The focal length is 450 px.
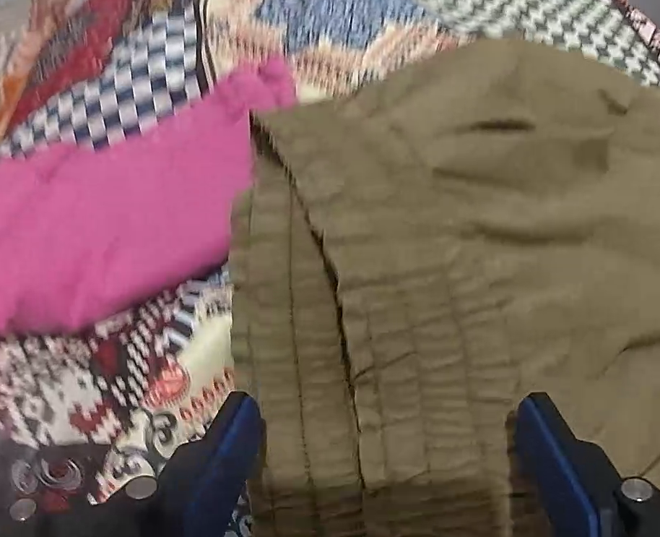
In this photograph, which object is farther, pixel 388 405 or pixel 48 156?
pixel 48 156

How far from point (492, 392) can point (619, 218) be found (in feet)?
0.345

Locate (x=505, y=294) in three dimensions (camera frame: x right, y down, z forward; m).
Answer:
(0.056, 0.008, 0.135)

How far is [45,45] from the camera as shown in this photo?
0.399 m

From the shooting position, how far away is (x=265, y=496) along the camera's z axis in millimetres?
110

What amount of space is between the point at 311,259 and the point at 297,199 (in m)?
0.025

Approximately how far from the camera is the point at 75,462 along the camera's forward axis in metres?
0.161

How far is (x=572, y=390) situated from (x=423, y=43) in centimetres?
22.9

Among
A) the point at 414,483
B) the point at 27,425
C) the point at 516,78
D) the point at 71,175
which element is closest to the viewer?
the point at 414,483

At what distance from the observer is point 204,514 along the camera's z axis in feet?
0.240

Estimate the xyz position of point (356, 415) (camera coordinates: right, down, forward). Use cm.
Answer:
(0.7, 4.0, 11.7)

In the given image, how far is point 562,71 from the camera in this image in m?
0.216

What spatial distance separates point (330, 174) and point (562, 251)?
8.9cm

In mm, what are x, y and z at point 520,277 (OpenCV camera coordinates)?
(63, 3, 139)

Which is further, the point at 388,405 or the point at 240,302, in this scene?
the point at 240,302

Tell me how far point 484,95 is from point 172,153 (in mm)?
187

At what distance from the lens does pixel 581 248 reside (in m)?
0.148

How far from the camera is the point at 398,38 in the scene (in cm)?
26.2

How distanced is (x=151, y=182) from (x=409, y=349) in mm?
194

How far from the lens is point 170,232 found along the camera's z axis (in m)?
0.214

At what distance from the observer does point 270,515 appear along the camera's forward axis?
0.352 feet

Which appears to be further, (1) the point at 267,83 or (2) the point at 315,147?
(1) the point at 267,83

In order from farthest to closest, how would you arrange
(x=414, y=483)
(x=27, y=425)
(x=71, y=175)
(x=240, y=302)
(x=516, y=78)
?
(x=71, y=175) > (x=516, y=78) > (x=27, y=425) > (x=240, y=302) > (x=414, y=483)
